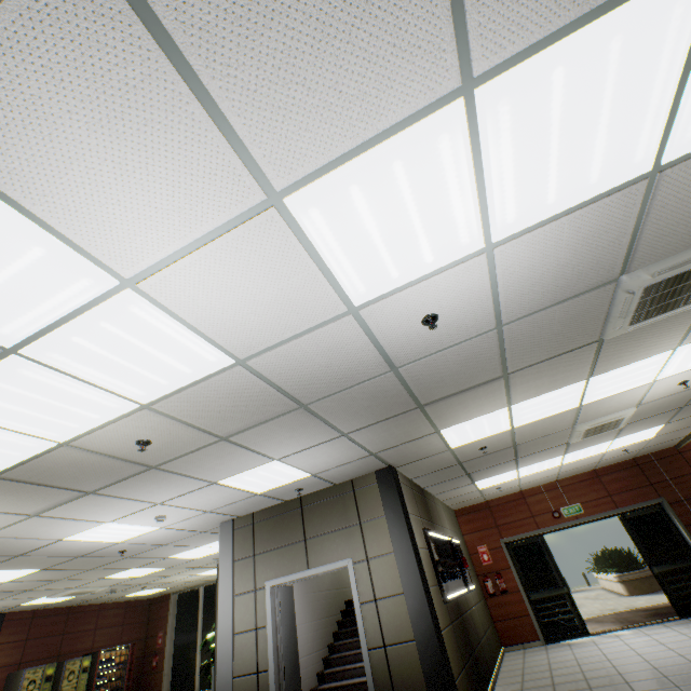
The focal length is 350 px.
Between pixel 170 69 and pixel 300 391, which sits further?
pixel 300 391

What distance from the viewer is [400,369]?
130 inches

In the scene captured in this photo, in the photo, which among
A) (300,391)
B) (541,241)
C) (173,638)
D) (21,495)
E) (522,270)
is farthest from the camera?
(173,638)

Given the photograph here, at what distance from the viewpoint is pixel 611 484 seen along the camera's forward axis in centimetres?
923

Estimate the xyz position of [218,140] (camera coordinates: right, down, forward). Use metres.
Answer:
(-0.55, -0.88, 1.49)

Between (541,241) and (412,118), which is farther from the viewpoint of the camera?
(541,241)

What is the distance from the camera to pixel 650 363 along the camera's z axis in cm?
436

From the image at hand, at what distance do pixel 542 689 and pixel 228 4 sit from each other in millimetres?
8631

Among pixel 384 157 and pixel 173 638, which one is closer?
pixel 384 157

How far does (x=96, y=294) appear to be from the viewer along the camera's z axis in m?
1.99

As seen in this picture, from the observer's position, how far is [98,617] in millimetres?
11461

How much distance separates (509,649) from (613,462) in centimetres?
544

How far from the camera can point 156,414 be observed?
3.10 metres

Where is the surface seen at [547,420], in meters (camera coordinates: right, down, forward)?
(3.16, 1.17, 5.39)

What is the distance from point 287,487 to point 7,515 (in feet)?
11.5

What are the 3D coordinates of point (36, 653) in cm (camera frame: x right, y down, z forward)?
(-874, 871, 977)

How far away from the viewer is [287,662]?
5180 mm

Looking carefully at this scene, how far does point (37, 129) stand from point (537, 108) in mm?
2149

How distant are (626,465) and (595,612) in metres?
10.3

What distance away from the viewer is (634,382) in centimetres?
480

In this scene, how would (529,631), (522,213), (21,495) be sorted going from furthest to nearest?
(529,631)
(21,495)
(522,213)

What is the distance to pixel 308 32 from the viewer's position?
4.17ft

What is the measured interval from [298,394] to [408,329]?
1.24 m
